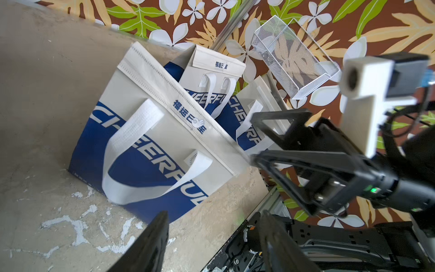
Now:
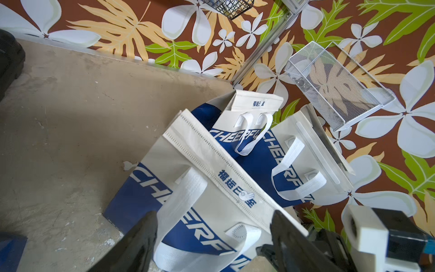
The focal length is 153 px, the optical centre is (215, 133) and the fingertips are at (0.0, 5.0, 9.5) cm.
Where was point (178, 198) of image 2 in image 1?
[134, 124]
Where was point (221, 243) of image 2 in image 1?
[181, 173]
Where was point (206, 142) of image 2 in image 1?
[159, 74]
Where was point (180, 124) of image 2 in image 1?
[133, 55]
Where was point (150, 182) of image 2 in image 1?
[112, 121]
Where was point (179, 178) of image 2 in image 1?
[137, 109]
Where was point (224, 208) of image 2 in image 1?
[181, 138]
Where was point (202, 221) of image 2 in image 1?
[165, 153]
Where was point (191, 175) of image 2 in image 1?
[148, 104]
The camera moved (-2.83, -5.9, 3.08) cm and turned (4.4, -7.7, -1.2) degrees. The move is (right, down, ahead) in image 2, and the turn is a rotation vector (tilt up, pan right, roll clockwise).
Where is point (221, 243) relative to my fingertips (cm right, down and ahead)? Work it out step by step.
Same point in image 1: (181, 173)
Lens distortion: small
Without the rotation = (181, 173) rotated by (-4.4, 7.7, 1.2) degrees = (201, 184)
Shift in y = 184 - 243 = -59 px
Pixels from centre = 184 - 133 = 51 px
Depth = (focal length * move down - pixels from centre * move ahead) / shift = (153 * (-5.9) - 51 * 3.08) / (-59) = (-902.7 - 157.08) / (-59) = -1059.78 / (-59) = 18.0 cm
Right of the camera ~ 0.6 cm
Down from the camera ~ 12.2 cm
Offset = (right, down, depth) - fingertips = (0.6, 12.2, 18.0) - (0.0, 5.0, 9.5) = (0.6, 7.2, 8.5) cm
Between the fingers? no
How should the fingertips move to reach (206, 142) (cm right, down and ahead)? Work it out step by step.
Same point in image 1: (159, 74)
Lens distortion: small, but non-square pixels can throw off triangulation
Depth ~ 15.5 cm
Right of the camera = (x - centre x) * depth / focal length = (206 - 215) * 15.5 / 153 = -0.9 cm
Down from the camera = (y - centre y) * depth / focal length = (142 - 133) * 15.5 / 153 = 0.9 cm
Offset = (right, down, depth) - fingertips = (-0.9, 0.9, 15.5) - (0.0, 5.0, 9.5) = (-0.9, -4.1, 6.0) cm
Between the fingers? no
